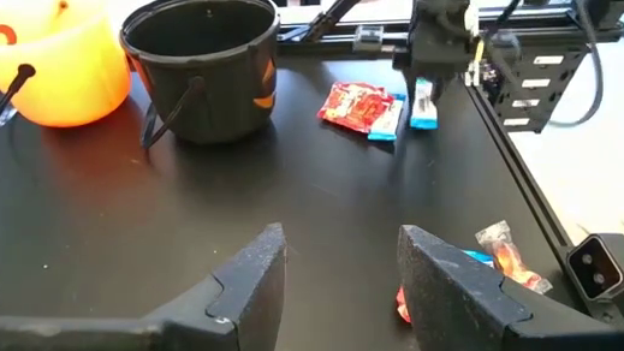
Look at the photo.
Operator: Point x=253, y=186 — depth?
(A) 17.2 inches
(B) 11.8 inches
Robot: (A)
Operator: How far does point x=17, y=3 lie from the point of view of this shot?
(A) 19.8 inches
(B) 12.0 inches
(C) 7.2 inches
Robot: (A)
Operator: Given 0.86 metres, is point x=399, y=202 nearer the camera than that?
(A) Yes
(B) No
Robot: (A)
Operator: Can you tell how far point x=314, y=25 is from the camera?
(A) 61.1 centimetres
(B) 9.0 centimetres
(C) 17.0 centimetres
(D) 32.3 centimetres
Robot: (A)
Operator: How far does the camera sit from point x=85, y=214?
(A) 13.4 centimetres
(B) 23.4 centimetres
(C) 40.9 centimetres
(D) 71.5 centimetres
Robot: (C)
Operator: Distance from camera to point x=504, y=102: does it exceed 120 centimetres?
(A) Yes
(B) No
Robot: (B)
